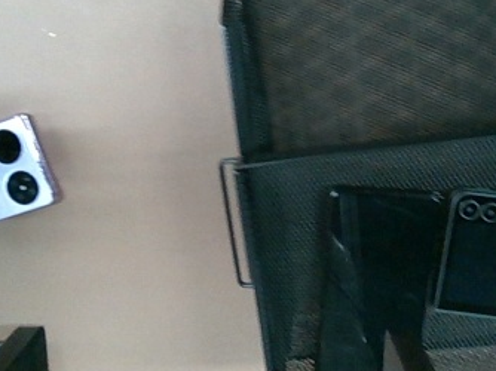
the black slab phone at column 352, row 297 distance from fingertips (millimetres): 231
